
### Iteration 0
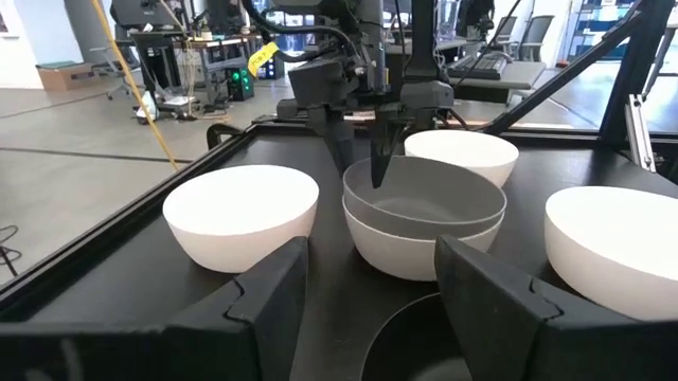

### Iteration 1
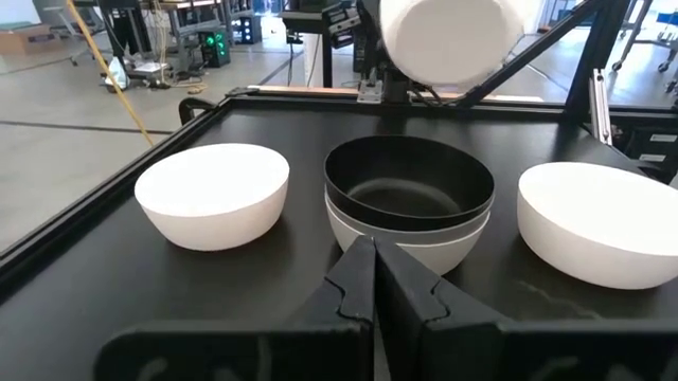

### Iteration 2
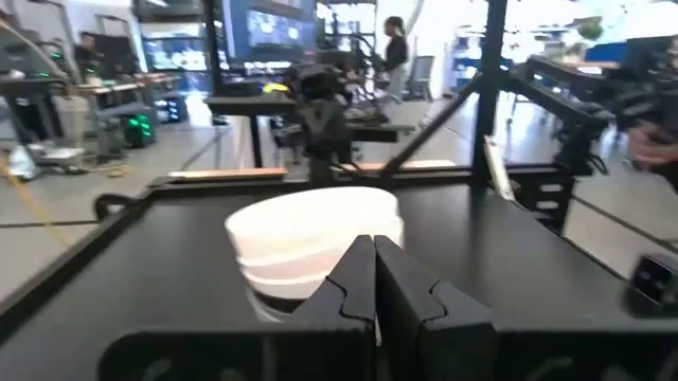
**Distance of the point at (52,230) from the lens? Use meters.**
2.382 metres.

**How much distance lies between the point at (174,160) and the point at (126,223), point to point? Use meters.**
3.711 metres.

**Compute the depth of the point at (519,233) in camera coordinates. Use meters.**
0.550 metres.

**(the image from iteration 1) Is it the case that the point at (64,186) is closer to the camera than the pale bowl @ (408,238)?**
No.

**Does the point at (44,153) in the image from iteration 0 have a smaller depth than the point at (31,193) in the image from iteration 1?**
No.

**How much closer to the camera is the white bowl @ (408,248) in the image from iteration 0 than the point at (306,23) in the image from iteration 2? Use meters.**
1.224 metres.

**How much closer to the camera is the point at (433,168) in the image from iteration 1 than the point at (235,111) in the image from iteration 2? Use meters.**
0.863 metres.

